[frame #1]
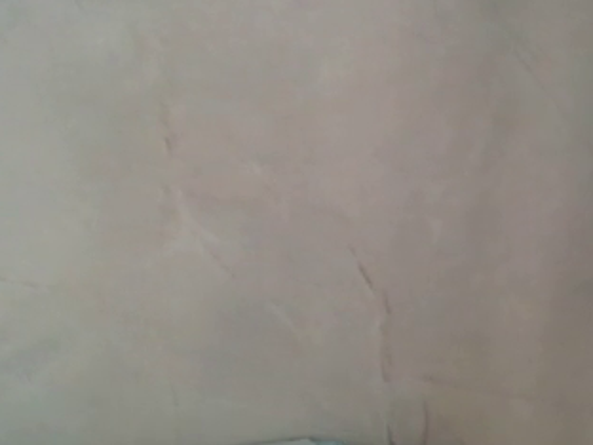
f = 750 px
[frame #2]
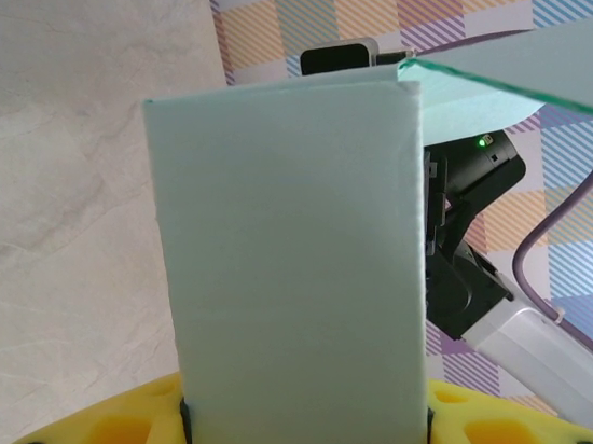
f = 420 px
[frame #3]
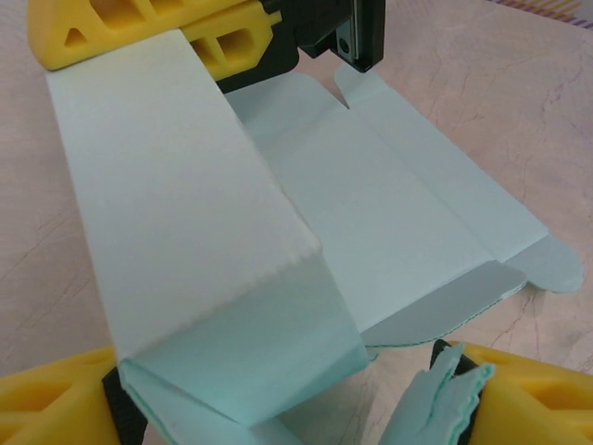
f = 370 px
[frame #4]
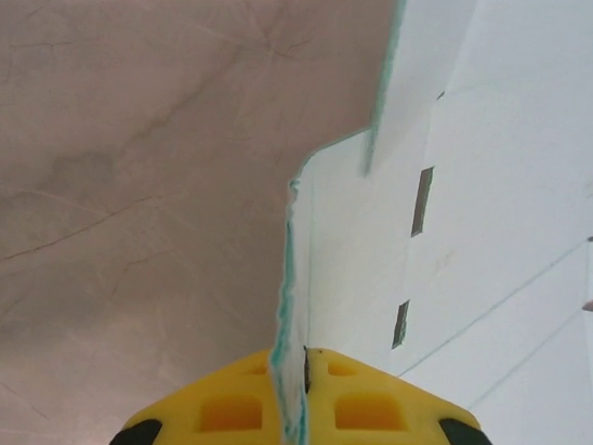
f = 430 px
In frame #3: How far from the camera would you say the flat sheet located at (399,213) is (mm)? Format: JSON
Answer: {"result_mm": 213}
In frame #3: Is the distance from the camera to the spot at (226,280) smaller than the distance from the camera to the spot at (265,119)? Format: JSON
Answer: {"result": true}
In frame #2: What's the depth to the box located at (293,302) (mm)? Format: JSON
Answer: {"result_mm": 66}
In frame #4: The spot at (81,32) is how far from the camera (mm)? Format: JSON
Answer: {"result_mm": 107}
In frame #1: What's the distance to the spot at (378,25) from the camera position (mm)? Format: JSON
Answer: {"result_mm": 89}
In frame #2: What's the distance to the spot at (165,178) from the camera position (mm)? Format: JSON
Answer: {"result_mm": 65}
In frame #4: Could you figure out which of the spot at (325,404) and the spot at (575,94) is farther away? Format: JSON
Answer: {"result": "spot at (575,94)"}
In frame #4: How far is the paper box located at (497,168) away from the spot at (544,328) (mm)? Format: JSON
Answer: {"result_mm": 99}
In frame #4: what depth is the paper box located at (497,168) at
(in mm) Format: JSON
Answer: {"result_mm": 178}
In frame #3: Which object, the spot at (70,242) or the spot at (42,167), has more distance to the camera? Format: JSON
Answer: {"result": "spot at (42,167)"}
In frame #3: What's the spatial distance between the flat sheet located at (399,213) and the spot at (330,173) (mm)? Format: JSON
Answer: {"result_mm": 49}
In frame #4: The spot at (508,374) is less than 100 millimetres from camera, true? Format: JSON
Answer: {"result": false}
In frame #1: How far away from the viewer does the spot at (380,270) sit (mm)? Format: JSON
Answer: {"result_mm": 93}
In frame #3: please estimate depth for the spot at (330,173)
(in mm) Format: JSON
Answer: {"result_mm": 230}
